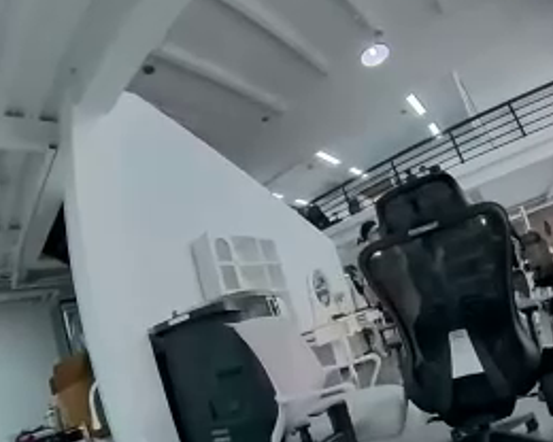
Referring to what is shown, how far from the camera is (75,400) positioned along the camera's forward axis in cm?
188.1

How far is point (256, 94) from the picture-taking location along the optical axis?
6.575m

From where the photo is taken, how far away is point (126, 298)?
1.476 metres

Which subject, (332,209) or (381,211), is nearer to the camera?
(381,211)

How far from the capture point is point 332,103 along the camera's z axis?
6451mm

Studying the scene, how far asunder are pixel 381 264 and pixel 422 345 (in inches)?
12.82

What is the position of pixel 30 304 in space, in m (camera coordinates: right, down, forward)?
(-3.312, 0.952, 3.666)

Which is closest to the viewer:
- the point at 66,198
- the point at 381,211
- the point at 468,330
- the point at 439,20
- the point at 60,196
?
the point at 468,330

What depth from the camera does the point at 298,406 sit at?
1.014 meters

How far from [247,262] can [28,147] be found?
2.146 meters

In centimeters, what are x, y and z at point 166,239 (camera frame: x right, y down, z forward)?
(-97.5, 13.9, 282.3)

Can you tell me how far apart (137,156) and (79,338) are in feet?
5.969

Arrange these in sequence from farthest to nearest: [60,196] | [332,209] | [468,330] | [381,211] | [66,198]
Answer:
[332,209]
[60,196]
[66,198]
[381,211]
[468,330]

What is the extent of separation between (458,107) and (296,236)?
3.931 m

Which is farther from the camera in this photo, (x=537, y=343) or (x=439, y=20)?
(x=439, y=20)

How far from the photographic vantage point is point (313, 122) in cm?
672.2

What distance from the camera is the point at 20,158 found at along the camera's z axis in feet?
7.269

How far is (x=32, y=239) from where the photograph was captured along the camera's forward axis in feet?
9.389

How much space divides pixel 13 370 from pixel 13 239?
1643 mm

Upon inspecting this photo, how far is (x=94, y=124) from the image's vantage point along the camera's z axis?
178.8cm

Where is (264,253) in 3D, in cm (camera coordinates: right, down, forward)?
(-13.4, 36.5, 361.6)

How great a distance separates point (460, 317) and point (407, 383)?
0.313 meters

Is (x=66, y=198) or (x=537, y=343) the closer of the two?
(x=537, y=343)
